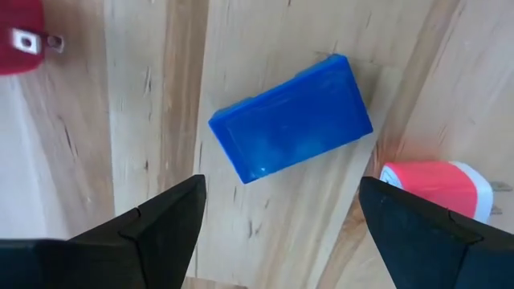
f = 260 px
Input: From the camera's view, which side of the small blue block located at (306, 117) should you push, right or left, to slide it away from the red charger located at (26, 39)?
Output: Left
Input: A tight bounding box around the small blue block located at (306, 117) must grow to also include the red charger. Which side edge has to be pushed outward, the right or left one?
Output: Left
